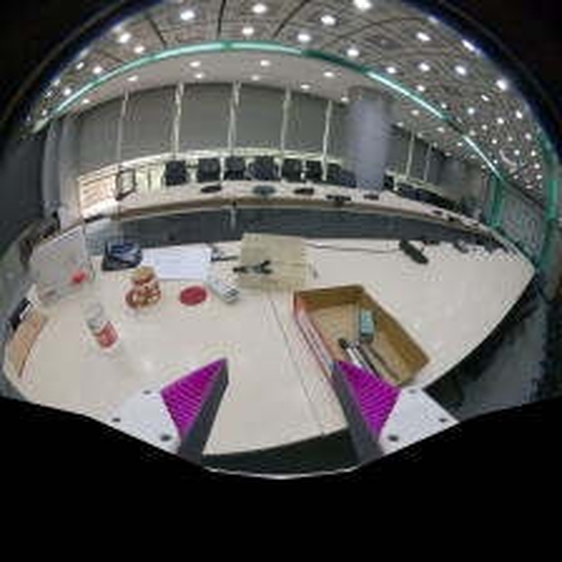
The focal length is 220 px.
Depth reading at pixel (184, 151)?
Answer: Looks like 13 feet.
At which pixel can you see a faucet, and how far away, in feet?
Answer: I'd need a view that shows the faucet, and this one doesn't.
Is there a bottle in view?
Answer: yes
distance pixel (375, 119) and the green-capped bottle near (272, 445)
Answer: This photo doesn't show any green-capped bottle.
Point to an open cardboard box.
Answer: (352, 327)
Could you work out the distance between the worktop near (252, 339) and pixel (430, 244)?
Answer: Roughly 5 feet in a straight line.
